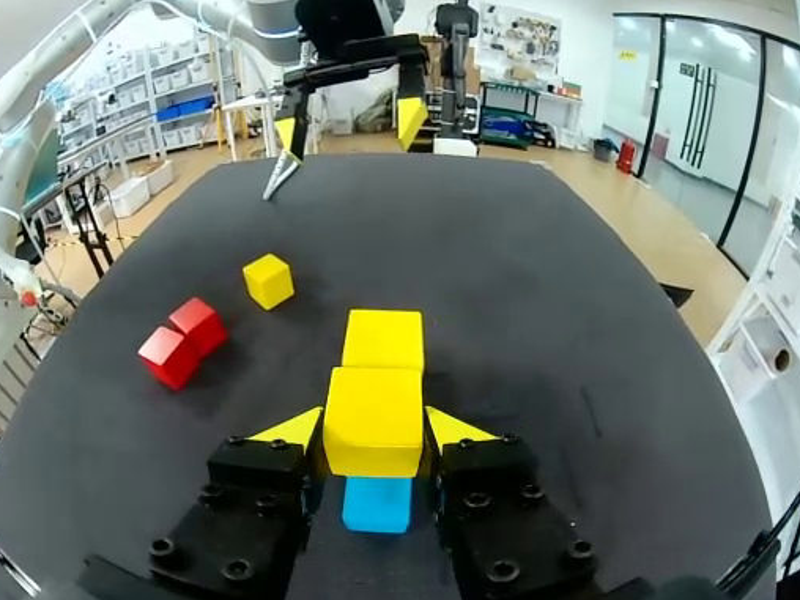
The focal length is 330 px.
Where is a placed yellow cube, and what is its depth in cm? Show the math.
Position in the image: (383, 337)
Opposite edges: (345, 337), (422, 341)
Size in the image = sqrt((422 - 345)**2 + (341 - 337)**2) = 77 px
Actual size ~ 3.0 cm
Depth = focal length * actual size / size in the image = 330 * 3.0 / 77 = 12.9 cm
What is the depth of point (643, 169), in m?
3.11
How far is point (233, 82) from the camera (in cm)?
337.1
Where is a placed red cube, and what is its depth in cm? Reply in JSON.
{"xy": [194, 318], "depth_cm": 21.8}
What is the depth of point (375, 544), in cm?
13.4
